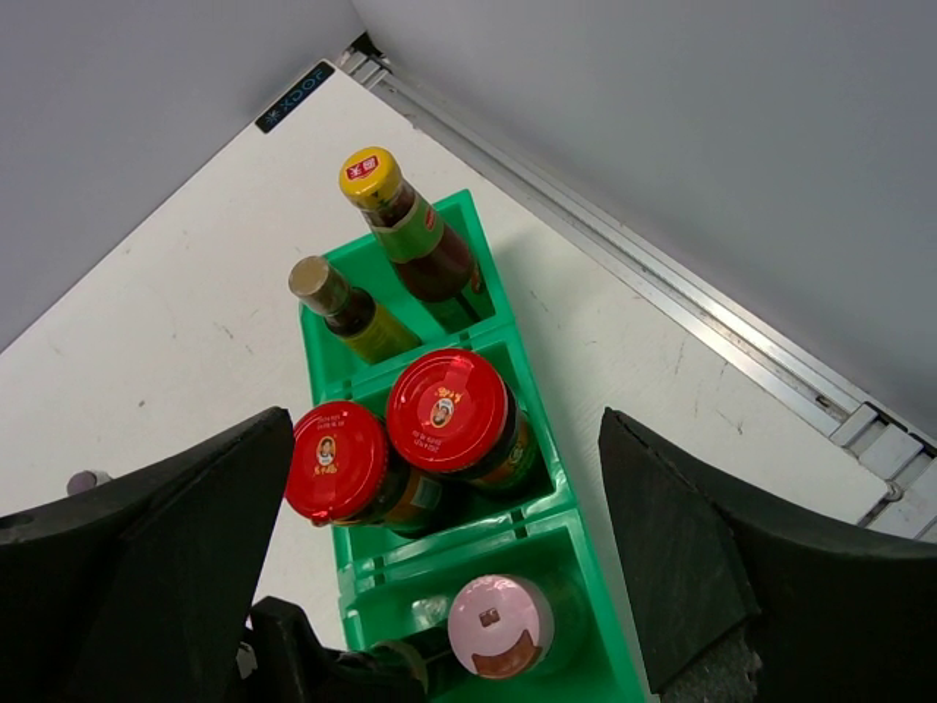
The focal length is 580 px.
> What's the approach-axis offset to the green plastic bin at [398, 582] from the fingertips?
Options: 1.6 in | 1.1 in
1.1 in
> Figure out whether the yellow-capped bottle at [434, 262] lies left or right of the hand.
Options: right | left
left
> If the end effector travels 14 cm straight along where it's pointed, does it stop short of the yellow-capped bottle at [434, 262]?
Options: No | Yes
Yes
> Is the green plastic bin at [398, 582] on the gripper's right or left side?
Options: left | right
left
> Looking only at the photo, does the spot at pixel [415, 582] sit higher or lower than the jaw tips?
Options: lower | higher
lower
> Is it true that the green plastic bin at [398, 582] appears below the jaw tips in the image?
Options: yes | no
yes
